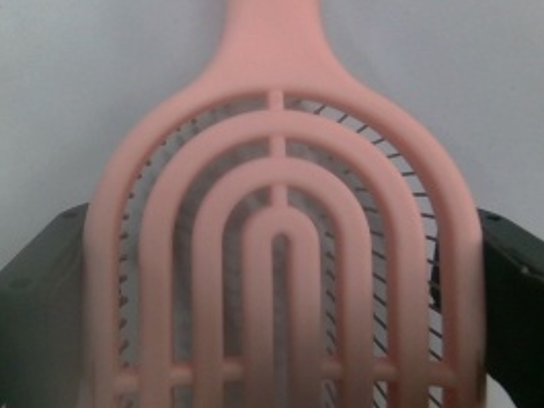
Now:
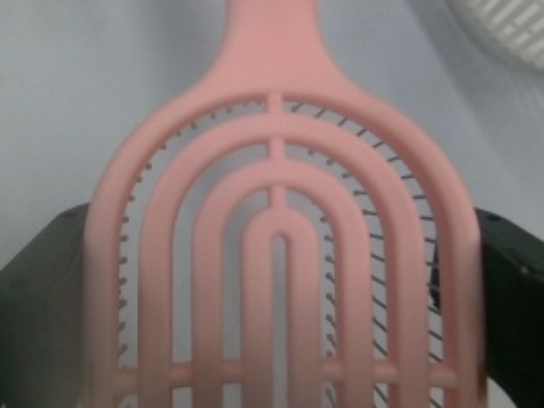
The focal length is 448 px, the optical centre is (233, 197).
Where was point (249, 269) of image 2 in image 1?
moved
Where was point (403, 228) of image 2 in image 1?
moved
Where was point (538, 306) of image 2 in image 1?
on the gripper
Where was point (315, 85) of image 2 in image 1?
moved
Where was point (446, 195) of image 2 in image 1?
moved
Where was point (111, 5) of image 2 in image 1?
out of view
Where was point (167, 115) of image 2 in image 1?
moved
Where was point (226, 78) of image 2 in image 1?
moved
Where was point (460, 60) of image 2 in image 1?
out of view
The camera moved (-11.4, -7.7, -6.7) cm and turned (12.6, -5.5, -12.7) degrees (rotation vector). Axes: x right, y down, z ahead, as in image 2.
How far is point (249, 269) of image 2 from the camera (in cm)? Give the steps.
Match in image 1: it moved, so can't triangulate
Depth ≈ 7.3 cm
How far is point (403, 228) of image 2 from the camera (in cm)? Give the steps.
Match in image 1: it moved, so can't triangulate
Depth ≈ 7.1 cm
